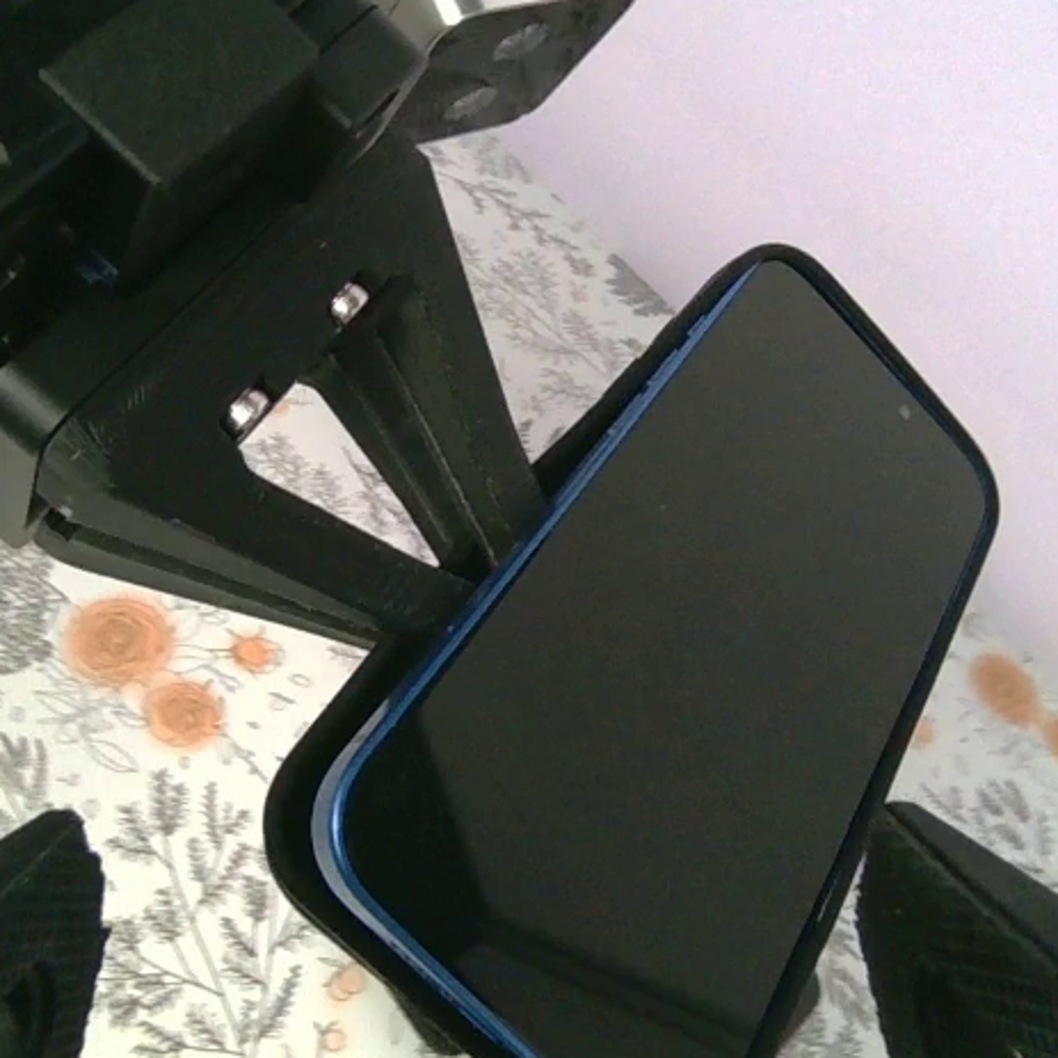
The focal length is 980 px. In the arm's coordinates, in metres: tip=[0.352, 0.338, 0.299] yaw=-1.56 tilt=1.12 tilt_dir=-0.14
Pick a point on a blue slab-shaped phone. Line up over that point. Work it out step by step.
Blue slab-shaped phone: pixel (663, 698)
Spot straight below the gripper: (419, 949)
Gap right in the image ≈ 0.035 m
Gap up in the image ≈ 0.038 m
Image right, in the arm's axes = (cos(yaw), sin(yaw)) = (cos(-1.56), sin(-1.56)) = (0.011, -1.000)
Image up, in the arm's axes = (-sin(yaw), cos(yaw)) = (1.000, 0.011)
Move = gap right * image right + gap up * image up = 0.035 * (0.011, -1.000) + 0.038 * (1.000, 0.011) = (0.038, -0.035) m
Goal = tip + move = (0.352, 0.338) + (0.038, -0.035) = (0.390, 0.303) m
Length of the move = sqrt(0.038^2 + (-0.035)^2) = 0.052 m
Lined up before the move (within 0.02 m)? 0.052 >= 0.02, so no
